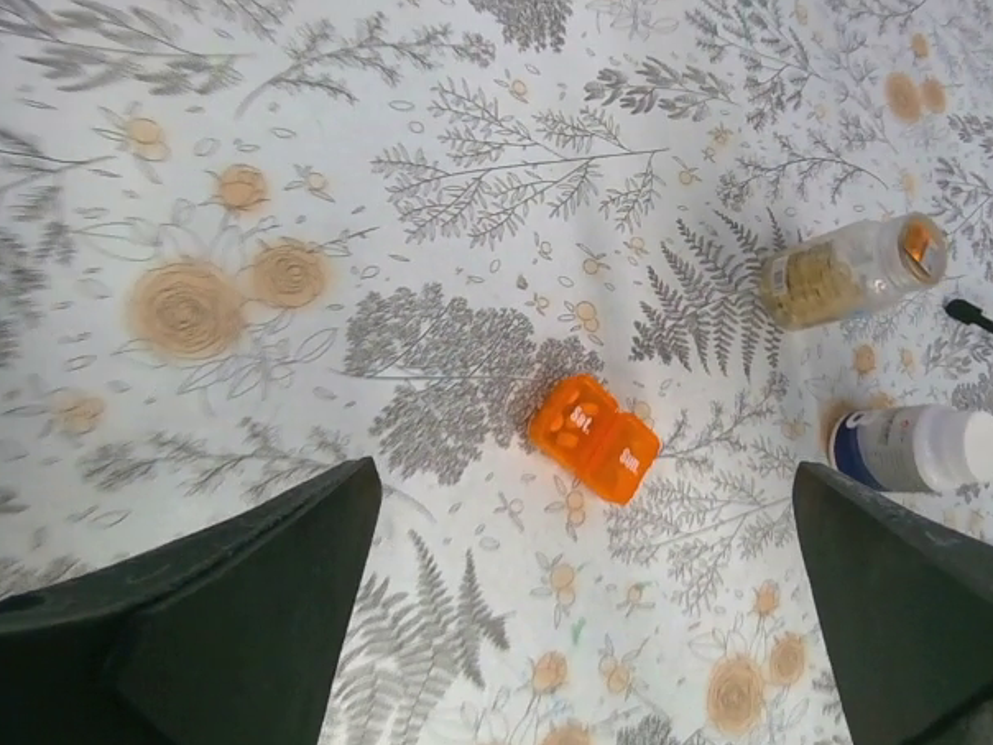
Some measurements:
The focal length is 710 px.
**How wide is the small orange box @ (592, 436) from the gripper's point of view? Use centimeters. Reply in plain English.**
The width of the small orange box @ (592, 436) is 3.8 cm.

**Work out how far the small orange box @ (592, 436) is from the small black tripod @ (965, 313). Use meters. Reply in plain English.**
The 3D distance between the small orange box @ (592, 436) and the small black tripod @ (965, 313) comes to 0.334 m.

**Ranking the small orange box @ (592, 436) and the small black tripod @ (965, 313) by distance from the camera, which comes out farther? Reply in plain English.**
As for the small orange box @ (592, 436) and the small black tripod @ (965, 313), the farther away is the small black tripod.

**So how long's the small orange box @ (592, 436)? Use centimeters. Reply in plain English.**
Judging from the image, the small orange box @ (592, 436) is about 6.0 cm long.

